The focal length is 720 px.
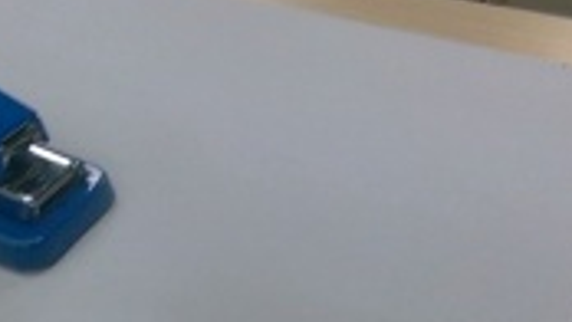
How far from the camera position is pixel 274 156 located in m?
0.27

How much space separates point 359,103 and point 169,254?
0.12m

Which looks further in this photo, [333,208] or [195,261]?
[333,208]

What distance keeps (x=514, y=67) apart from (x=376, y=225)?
13.3 centimetres

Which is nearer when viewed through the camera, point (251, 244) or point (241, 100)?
point (251, 244)

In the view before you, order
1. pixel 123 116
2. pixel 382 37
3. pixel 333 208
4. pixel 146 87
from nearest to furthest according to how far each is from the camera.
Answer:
1. pixel 333 208
2. pixel 123 116
3. pixel 146 87
4. pixel 382 37

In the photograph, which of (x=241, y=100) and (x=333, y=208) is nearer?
(x=333, y=208)

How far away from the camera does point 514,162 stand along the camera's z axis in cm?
27.8

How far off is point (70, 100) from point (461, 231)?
0.17 m

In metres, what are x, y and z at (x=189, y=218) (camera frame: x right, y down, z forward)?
(-0.033, 0.020, 0.241)

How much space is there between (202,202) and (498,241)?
0.322 ft

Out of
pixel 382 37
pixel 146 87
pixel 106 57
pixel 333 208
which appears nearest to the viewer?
pixel 333 208

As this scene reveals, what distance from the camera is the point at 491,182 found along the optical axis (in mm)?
267

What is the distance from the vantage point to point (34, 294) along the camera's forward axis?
0.679ft

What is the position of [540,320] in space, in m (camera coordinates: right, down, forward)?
(0.072, 0.046, 0.214)

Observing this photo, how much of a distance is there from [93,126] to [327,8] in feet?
0.66

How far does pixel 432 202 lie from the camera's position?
0.26 metres

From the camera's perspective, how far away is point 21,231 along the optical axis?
0.21 m

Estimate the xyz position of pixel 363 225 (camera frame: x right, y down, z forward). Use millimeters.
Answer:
(25, 22, 244)

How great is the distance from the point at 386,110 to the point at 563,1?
125.1 centimetres

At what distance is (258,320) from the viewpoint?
20.6 cm

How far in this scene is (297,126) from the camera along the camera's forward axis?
0.954ft

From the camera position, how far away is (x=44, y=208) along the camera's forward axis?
219 mm
